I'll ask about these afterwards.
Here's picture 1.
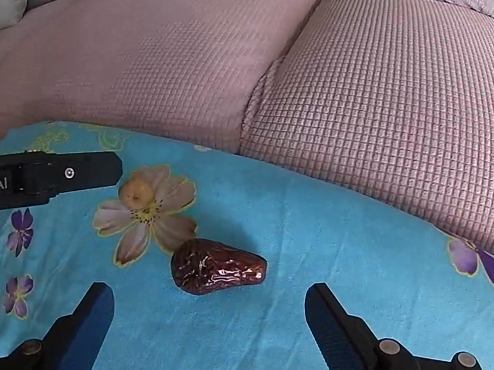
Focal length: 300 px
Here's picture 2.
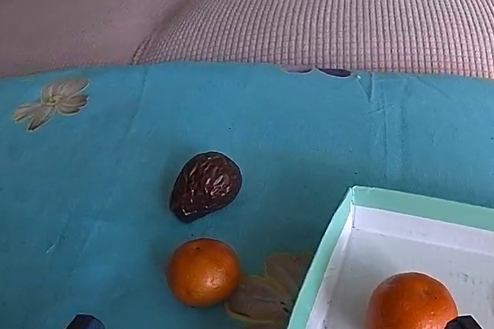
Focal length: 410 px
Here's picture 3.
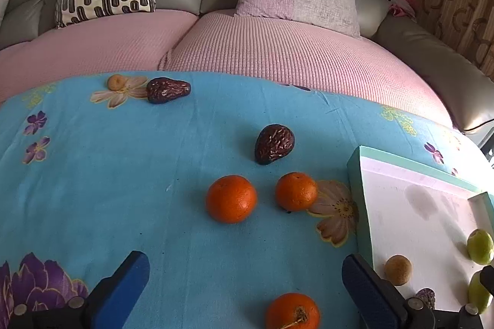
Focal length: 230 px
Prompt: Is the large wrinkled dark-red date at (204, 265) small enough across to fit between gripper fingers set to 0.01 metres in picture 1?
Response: No

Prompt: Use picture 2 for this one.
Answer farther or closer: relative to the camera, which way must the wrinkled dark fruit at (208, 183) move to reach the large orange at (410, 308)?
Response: Closer

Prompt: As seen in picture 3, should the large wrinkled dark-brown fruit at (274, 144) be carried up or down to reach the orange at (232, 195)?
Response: Down

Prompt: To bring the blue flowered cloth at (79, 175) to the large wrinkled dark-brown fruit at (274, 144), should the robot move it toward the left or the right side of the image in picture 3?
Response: Right

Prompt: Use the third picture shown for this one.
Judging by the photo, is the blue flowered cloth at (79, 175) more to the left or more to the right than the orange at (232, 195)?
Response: Left

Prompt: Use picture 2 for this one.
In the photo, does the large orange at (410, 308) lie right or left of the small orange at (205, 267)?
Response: Right

